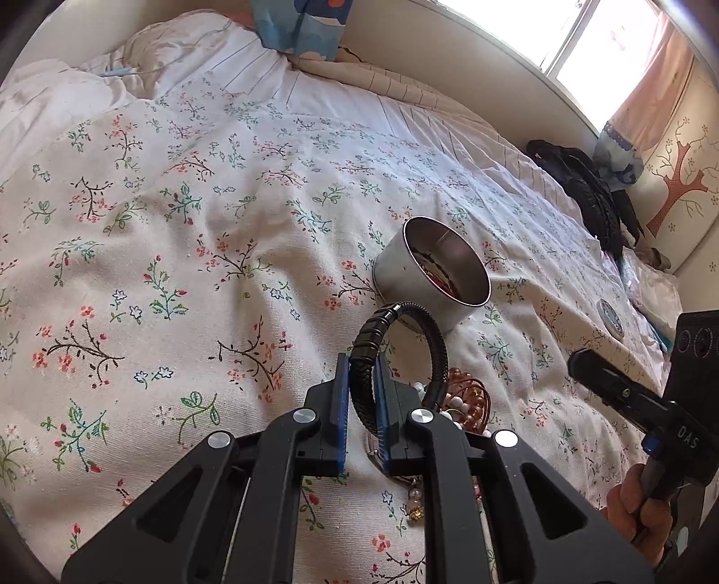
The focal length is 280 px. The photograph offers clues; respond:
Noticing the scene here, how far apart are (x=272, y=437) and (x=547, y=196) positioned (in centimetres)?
96.8

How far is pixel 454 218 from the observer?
33.9 centimetres

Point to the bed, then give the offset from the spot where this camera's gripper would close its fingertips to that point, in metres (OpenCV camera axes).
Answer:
(180, 252), offset (-0.142, -0.067, 0.058)

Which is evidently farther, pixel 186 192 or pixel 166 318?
pixel 186 192

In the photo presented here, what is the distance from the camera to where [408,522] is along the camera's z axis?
114mm

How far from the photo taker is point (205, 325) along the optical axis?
6.42 inches

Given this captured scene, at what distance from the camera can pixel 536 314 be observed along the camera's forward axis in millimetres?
286

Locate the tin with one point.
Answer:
(434, 270)

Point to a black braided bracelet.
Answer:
[402,355]

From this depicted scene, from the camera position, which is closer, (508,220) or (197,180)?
(197,180)

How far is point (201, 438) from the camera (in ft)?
0.355

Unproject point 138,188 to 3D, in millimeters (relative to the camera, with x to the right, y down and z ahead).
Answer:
(-208, -100, 188)

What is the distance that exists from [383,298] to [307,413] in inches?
6.22

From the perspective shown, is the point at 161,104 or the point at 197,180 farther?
the point at 161,104

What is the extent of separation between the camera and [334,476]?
0.214 ft

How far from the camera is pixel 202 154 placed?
22.6 centimetres

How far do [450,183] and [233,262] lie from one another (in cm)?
40.1

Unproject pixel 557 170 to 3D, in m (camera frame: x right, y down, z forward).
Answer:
(0.744, -0.454, 0.759)

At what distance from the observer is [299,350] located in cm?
15.7

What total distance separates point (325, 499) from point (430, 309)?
152 millimetres
